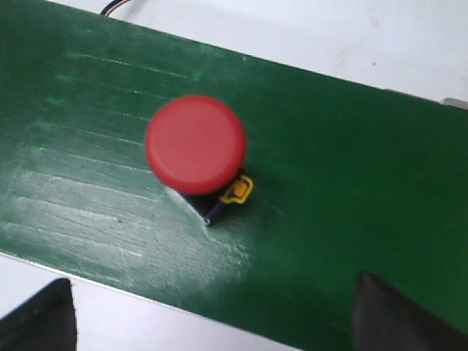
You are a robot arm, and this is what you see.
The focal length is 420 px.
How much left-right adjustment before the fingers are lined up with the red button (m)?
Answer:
Left: 0.010m
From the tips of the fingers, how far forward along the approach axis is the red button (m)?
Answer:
0.058m
